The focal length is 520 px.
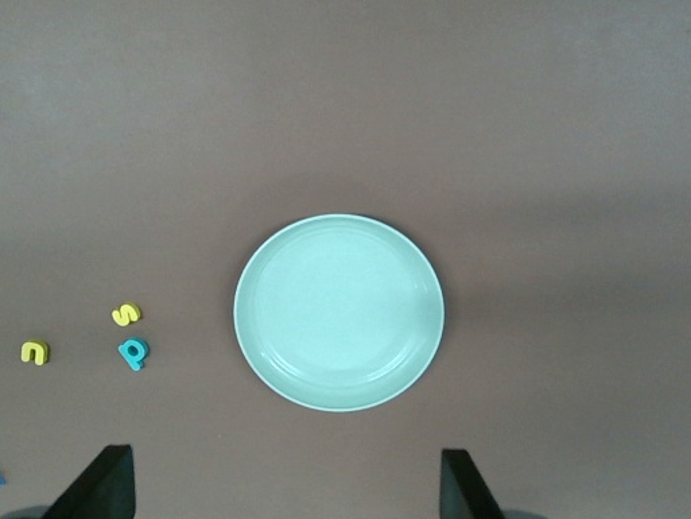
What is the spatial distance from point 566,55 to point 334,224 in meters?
0.249

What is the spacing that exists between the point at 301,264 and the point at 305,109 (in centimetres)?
14.3

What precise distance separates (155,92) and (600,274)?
449mm

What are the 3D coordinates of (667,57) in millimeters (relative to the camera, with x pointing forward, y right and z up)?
(460, 278, 174)

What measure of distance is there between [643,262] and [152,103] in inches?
18.96

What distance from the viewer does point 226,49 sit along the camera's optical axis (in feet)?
1.499

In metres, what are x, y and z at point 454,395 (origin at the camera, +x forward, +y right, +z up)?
(0.539, 0.112, -0.141)

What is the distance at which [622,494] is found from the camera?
1.862ft

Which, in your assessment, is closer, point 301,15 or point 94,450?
point 301,15

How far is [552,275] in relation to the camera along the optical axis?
0.507 metres

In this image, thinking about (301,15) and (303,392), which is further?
(303,392)

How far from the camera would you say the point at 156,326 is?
521mm

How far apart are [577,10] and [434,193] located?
0.633 feet

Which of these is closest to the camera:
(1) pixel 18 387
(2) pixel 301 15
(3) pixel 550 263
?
(2) pixel 301 15

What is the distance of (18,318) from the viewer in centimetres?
51.8

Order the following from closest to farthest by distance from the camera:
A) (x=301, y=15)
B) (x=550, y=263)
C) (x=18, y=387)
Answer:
(x=301, y=15), (x=550, y=263), (x=18, y=387)

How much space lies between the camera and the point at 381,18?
452 mm

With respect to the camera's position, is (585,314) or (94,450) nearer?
(585,314)

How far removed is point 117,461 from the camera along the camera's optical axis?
0.132m

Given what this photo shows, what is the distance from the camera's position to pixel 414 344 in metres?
0.513

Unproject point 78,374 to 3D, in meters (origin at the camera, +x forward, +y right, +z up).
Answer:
(0.534, -0.281, -0.121)

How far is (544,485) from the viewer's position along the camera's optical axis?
56.5cm

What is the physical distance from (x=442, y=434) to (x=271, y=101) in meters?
0.377
